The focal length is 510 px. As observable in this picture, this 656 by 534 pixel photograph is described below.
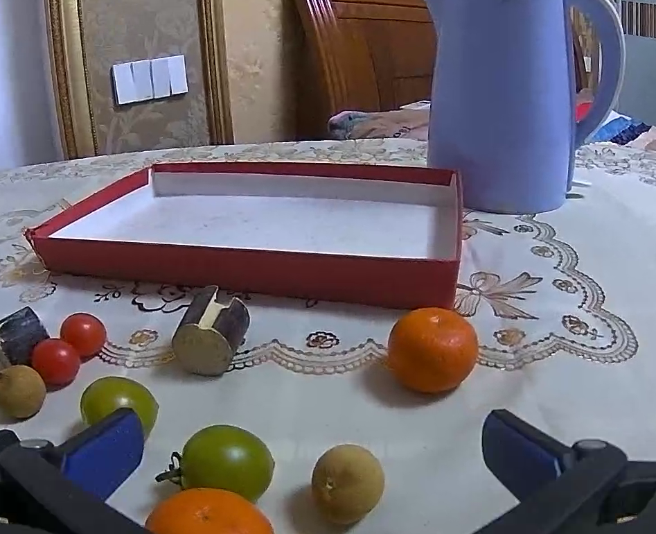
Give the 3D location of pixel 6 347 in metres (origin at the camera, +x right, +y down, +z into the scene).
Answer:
(-0.179, 0.044, 0.245)

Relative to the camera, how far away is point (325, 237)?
0.415 m

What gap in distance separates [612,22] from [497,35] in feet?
0.442

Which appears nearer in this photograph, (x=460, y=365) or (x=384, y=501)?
(x=384, y=501)

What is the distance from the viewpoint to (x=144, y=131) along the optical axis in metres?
1.098

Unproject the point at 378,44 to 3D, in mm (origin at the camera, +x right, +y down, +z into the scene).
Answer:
(151, -654, 1422)

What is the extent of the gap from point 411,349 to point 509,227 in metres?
0.239

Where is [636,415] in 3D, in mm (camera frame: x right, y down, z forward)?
(153, 71, 215)

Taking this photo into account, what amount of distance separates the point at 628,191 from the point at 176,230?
0.500 metres

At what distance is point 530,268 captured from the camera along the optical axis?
0.358 metres

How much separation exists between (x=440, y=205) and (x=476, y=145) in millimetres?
69

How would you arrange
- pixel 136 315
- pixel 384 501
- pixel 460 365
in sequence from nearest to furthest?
pixel 384 501 → pixel 460 365 → pixel 136 315

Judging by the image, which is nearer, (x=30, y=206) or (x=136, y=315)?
(x=136, y=315)

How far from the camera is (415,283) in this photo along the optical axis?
304 millimetres

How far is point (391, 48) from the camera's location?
145.5 cm

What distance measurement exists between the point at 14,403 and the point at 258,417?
127 millimetres

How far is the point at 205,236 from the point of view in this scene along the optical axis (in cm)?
43.2

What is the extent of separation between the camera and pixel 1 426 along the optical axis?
0.221 m

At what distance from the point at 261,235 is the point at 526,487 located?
0.349 meters

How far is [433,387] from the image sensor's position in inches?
9.39

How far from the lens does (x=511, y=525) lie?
0.062 meters

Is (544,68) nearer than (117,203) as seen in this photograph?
Yes

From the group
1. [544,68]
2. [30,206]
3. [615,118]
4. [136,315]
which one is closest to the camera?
[136,315]
